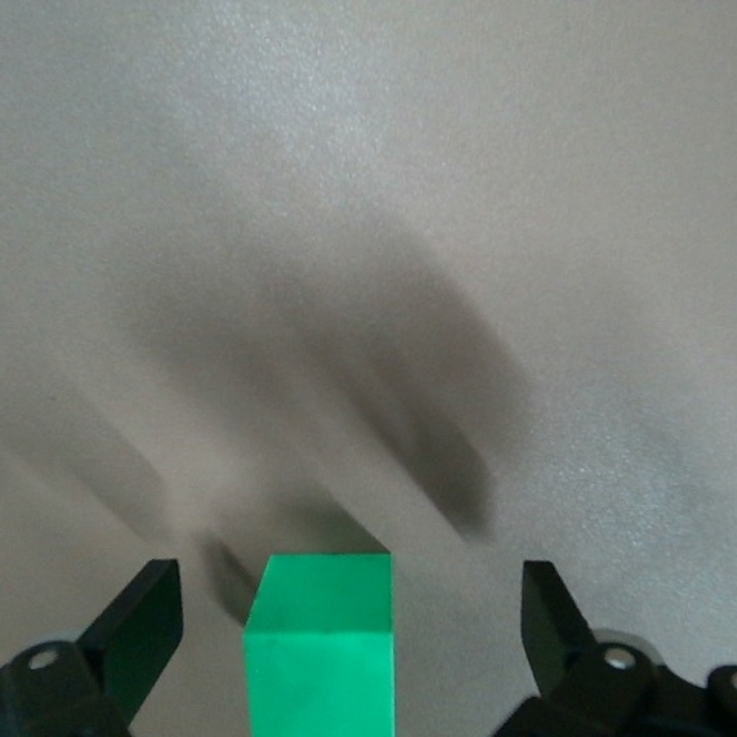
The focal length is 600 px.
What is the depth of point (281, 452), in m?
0.152
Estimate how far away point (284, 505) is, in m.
0.156
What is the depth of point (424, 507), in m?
0.156
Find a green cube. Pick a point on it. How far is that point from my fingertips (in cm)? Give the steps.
Where the fingertips would meet: at (352, 600), depth ≈ 16.4 cm
Green cube: at (321, 645), depth ≈ 13.0 cm
Forward = object depth − fingertip depth = 13.0 − 16.4 = -3.4 cm
Right of the fingertips ≈ -0.5 cm
Down from the fingertips ≈ -0.3 cm
Distance = √(forward² + right² + down²) = √((-3.4)² + (-0.5)² + (-0.3)²) = 3.4 cm
